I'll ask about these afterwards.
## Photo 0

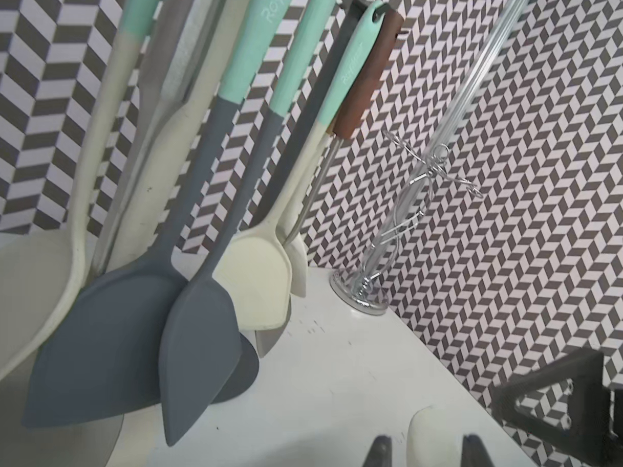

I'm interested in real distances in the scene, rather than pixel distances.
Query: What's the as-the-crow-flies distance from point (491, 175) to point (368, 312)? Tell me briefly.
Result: The Euclidean distance from point (491, 175) to point (368, 312) measures 418 mm.
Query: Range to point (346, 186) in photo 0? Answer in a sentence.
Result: The estimated depth of point (346, 186) in photo 0 from the camera is 773 mm.
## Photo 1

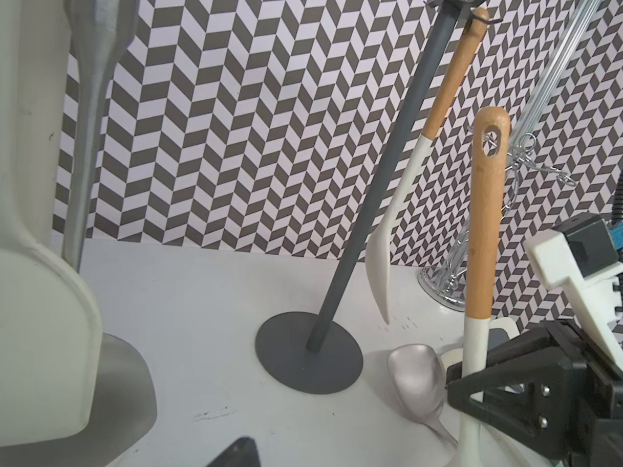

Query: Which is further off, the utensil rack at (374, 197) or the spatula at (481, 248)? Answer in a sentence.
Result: Ranking the utensil rack at (374, 197) and the spatula at (481, 248) by depth, the farther comes out as the utensil rack.
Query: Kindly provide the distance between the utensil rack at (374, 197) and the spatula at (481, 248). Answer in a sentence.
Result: The segment joining the utensil rack at (374, 197) and the spatula at (481, 248) has a length of 188 mm.
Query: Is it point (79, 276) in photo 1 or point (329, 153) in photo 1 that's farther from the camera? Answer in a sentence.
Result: Between point (79, 276) in photo 1 and point (329, 153) in photo 1, the greater distance from the camera belongs to point (329, 153) in photo 1.
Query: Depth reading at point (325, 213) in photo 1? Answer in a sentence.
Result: Looking through the camera, point (325, 213) in photo 1 is about 666 mm away.
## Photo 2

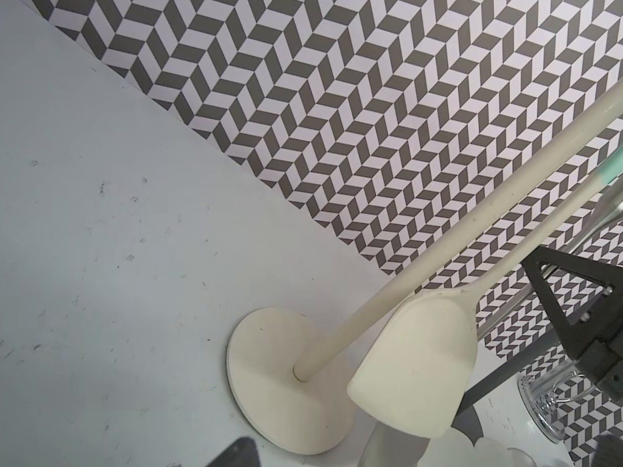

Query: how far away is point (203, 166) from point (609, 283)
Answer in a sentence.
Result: Measured point to point, point (609, 283) and point (203, 166) are 451 mm apart.
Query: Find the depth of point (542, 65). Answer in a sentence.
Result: The distance from the camera to point (542, 65) comes out to 426 mm.
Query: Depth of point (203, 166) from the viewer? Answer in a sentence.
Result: From the viewpoint of this photo, point (203, 166) is 485 mm away.
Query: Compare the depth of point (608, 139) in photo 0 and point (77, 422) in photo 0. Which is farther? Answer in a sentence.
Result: For point (608, 139) in photo 0 versus point (77, 422) in photo 0, the deeper object is point (608, 139) in photo 0.
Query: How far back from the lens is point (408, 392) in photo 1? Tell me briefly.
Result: Point (408, 392) in photo 1 sits 418 mm from the camera.
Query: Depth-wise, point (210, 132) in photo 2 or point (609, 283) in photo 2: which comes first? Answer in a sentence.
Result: Of point (210, 132) in photo 2 and point (609, 283) in photo 2, the camera is closer to point (609, 283) in photo 2.
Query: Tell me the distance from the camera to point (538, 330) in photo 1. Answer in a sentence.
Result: Point (538, 330) in photo 1 has a depth from the camera of 222 mm.
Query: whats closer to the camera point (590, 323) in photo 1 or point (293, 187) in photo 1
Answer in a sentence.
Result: Out of point (590, 323) in photo 1 and point (293, 187) in photo 1, closest to the camera is point (590, 323) in photo 1.
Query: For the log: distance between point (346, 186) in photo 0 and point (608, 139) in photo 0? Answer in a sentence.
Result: The distance separating point (346, 186) in photo 0 and point (608, 139) in photo 0 is roughly 549 mm.
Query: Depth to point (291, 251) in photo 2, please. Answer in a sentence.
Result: The estimated depth of point (291, 251) in photo 2 from the camera is 487 mm.
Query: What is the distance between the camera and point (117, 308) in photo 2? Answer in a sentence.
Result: Seen from the camera, point (117, 308) in photo 2 lies at a depth of 304 mm.
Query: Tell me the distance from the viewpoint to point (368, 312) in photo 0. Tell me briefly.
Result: Point (368, 312) in photo 0 is at a depth of 737 mm.
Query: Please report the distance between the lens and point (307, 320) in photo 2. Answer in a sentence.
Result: The distance from the camera to point (307, 320) in photo 2 is 410 mm.
